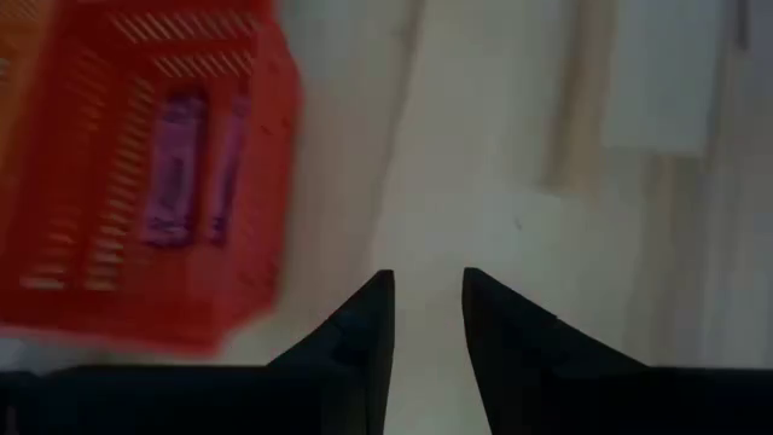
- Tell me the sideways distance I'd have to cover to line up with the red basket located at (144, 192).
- 14.4 cm to the left
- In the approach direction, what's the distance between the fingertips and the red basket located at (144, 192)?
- 10.5 cm
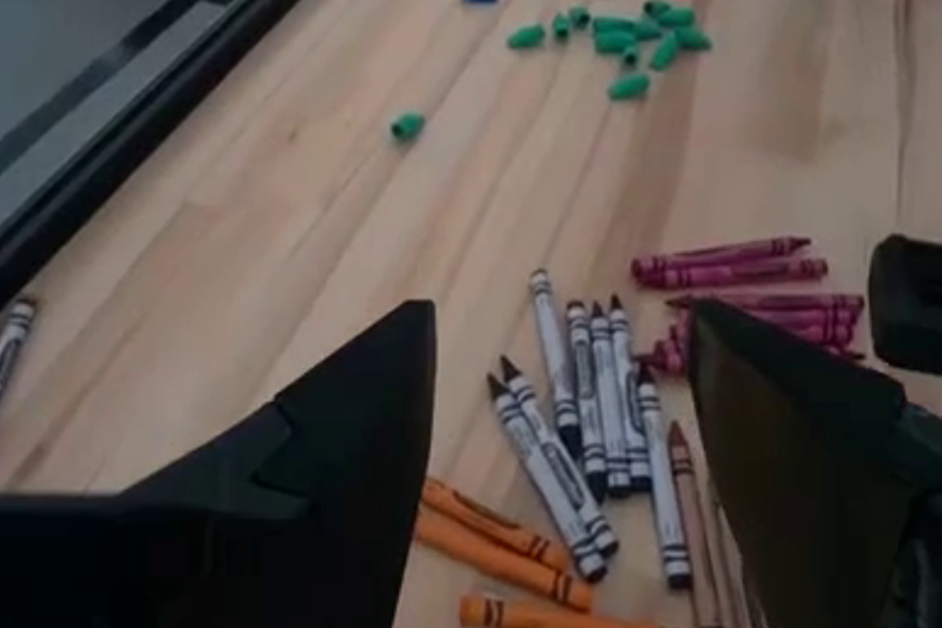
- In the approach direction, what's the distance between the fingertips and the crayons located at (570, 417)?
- 17.7 cm
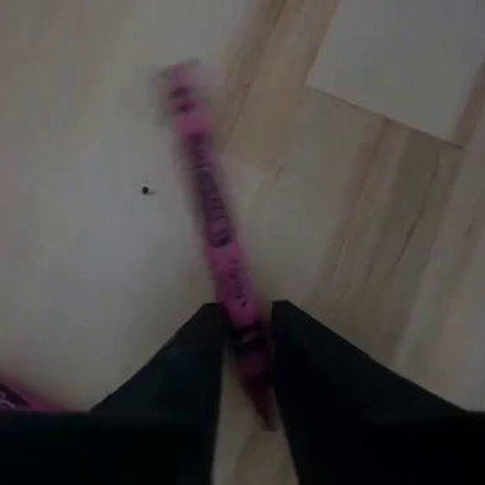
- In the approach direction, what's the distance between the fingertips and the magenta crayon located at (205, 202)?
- 0.8 cm
